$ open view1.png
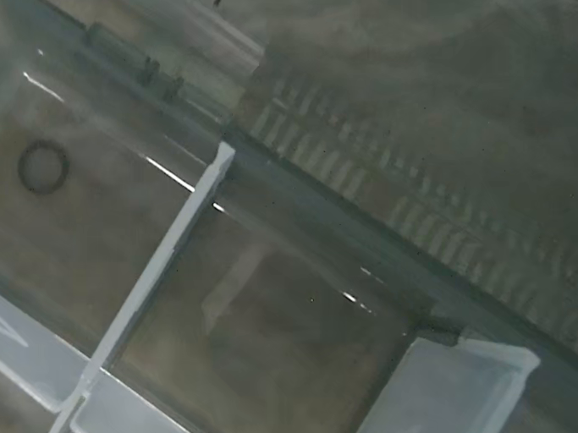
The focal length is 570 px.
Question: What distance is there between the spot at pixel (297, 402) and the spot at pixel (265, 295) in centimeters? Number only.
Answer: 3.1

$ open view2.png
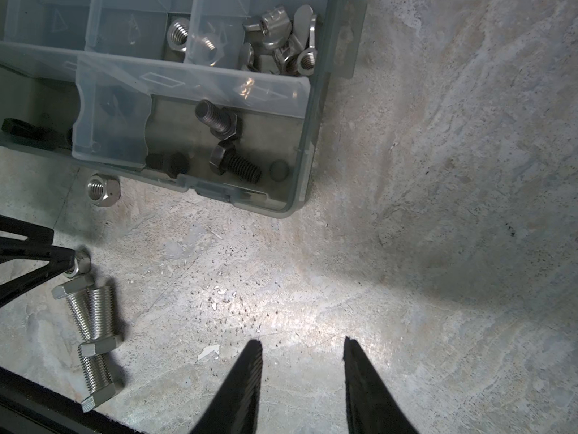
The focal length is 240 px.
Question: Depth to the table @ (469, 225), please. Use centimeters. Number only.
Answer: 15.2

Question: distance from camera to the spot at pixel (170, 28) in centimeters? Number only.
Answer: 19.6

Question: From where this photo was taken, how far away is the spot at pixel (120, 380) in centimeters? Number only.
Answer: 22.6

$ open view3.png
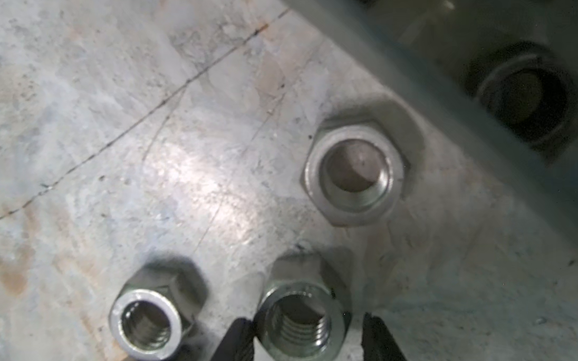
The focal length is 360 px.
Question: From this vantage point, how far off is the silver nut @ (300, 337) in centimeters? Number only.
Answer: 10.3

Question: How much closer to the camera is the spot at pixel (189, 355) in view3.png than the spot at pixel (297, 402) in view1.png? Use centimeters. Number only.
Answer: 5.9

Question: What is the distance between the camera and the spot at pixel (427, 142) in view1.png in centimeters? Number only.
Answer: 19.2

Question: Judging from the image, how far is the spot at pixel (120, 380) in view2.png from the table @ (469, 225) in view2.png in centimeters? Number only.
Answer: 30.5

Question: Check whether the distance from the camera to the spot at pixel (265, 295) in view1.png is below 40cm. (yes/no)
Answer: yes

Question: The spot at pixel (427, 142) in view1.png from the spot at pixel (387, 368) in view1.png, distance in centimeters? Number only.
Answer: 6.6

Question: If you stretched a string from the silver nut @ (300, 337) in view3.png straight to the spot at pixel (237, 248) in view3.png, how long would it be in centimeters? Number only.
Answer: 2.8

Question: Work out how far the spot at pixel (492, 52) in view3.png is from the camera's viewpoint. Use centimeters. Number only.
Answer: 8.1

